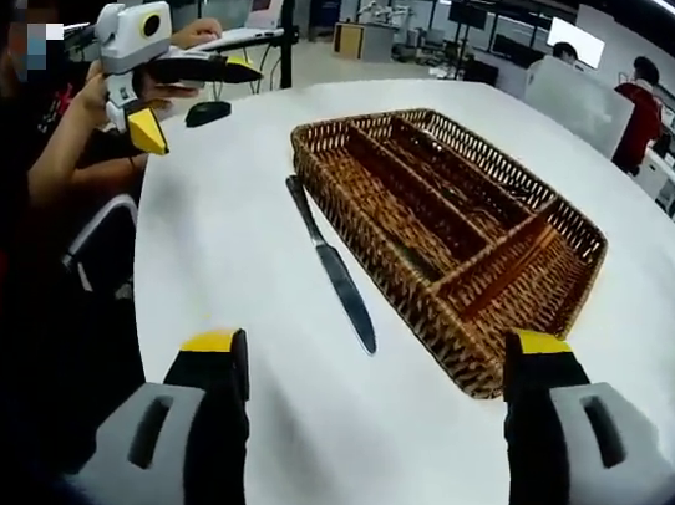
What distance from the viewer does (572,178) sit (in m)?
0.370

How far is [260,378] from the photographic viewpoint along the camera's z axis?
0.562 ft

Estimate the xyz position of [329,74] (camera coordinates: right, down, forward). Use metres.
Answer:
(-0.176, -2.397, 2.987)

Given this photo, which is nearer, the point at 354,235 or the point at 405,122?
the point at 354,235

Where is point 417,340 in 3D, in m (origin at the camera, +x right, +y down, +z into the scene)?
(0.061, 0.070, 0.192)

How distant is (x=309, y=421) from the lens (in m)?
0.153

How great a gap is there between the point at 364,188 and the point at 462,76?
167.06 inches

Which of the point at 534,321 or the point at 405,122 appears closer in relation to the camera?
the point at 534,321

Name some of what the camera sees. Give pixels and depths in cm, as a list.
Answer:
- knife (331, 268): 23.4 cm
- wicker tray (456, 224): 22.3 cm

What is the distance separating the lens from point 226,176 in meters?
0.319

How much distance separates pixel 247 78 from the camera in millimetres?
234

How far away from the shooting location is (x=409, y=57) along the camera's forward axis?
378.2 centimetres

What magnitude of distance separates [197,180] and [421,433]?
1.208ft

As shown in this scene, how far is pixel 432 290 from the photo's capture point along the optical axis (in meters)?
0.162

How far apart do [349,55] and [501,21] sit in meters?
2.998

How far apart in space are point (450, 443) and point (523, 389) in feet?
0.388

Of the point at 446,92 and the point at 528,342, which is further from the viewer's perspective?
the point at 446,92

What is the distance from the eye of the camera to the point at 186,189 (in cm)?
30.1
